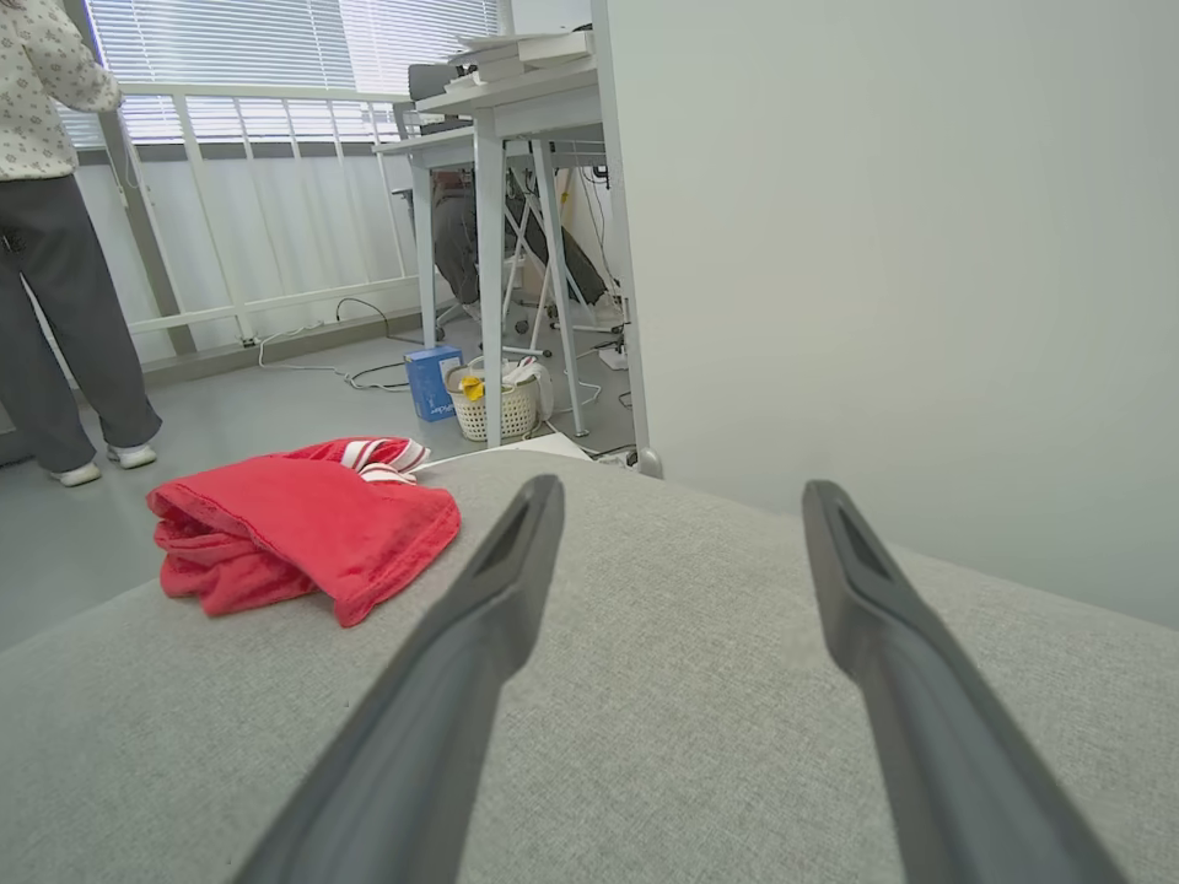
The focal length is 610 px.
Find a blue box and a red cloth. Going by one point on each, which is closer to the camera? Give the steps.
Blue box: at (431, 364), depth ≈ 160.5 cm
Red cloth: at (305, 519), depth ≈ 34.5 cm
Compare the depths: 34.5 < 160.5
Answer: red cloth
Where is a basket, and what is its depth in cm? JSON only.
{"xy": [518, 397], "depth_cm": 144.5}
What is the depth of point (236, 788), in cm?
23.4
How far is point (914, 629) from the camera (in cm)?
7.6
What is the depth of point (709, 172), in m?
0.592
